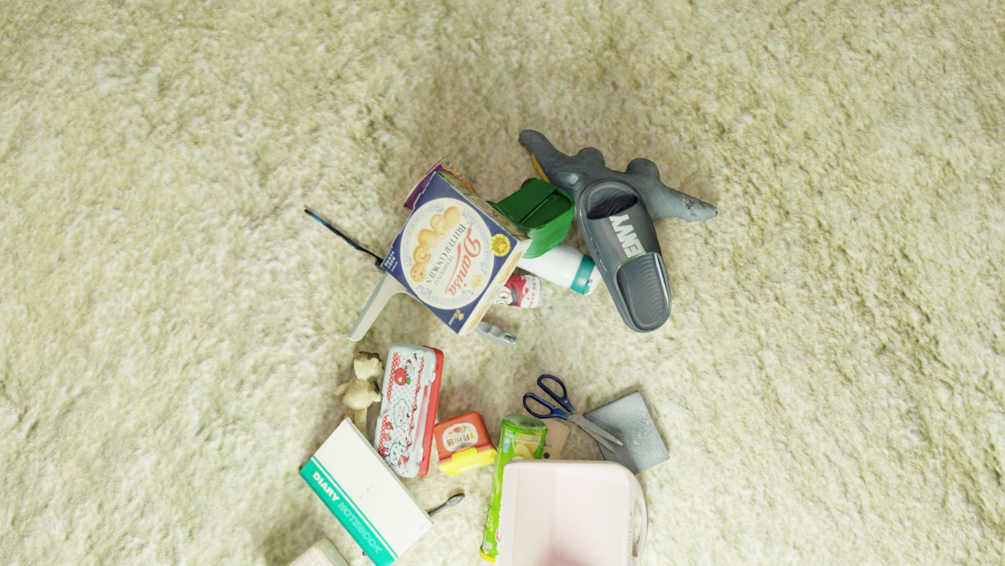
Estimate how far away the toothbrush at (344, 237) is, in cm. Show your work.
Edge pixels: (307, 208), (381, 264)
Actual size across the line of sight: about 15.7 cm
Apparent size = sqrt((381 - 307)^2 + (264 - 208)^2) = 93 px
Focal length: about 720 px
Depth = focal length * actual size / apparent size = 720 * 15.7 / 93 = 121.5 cm
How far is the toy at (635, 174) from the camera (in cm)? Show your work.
Edge pixels: (530, 157), (717, 208)
Actual size across the line of sight: about 31.7 cm
Apparent size = sqrt((717 - 530)^2 + (208 - 157)^2) = 194 px
Depth = focal length * actual size / apparent size = 720 * 31.7 / 194 = 117.6 cm
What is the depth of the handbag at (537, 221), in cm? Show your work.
Edge pixels: (523, 183), (562, 242)
Actual size across the line of sight: about 11.1 cm
Apparent size = sqrt((562 - 523)^2 + (242 - 183)^2) = 71 px
Depth = focal length * actual size / apparent size = 720 * 11.1 / 71 = 112.6 cm
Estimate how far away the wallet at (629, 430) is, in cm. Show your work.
Edge pixels: (609, 402), (643, 471)
Actual size across the line of sight: about 12.3 cm
Apparent size = sqrt((643 - 609)^2 + (471 - 402)^2) = 77 px
Depth = focal length * actual size / apparent size = 720 * 12.3 / 77 = 115.0 cm
